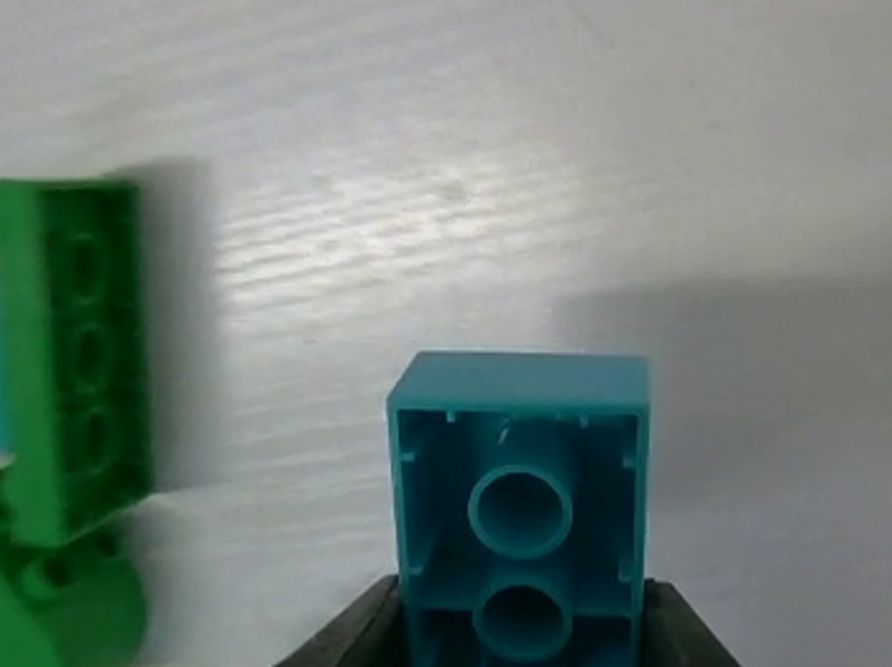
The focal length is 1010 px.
line length the teal-blue lego at <522, 451> to the green lego at <62, 238>: 104 millimetres
the green lego at <62, 238> depth value: 172 millimetres
measured depth of the teal-blue lego at <522, 451>: 120 millimetres
the green lego at <62, 238> span: 62 millimetres
